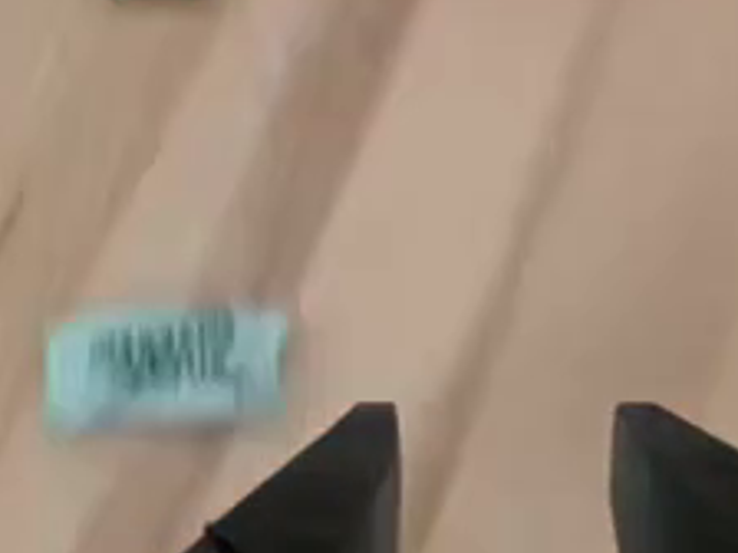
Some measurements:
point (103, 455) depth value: 0.235 m
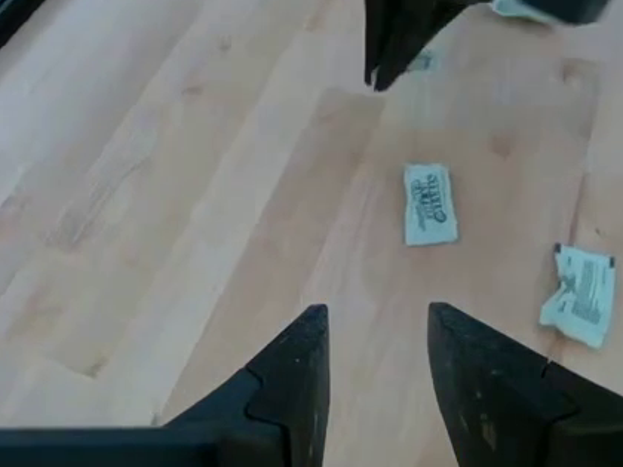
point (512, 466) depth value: 0.067 m
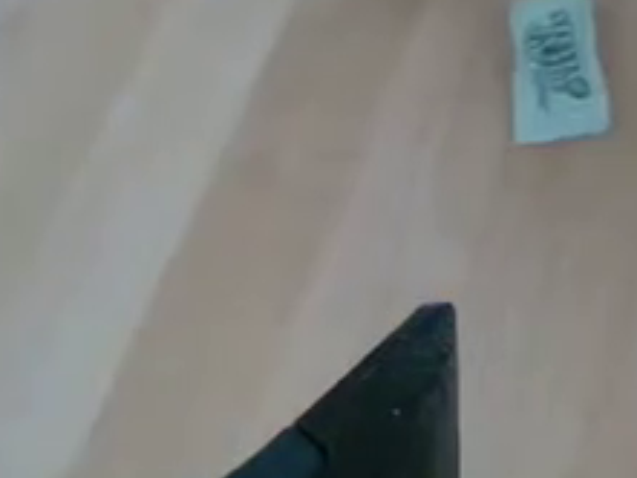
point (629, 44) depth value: 0.300 m
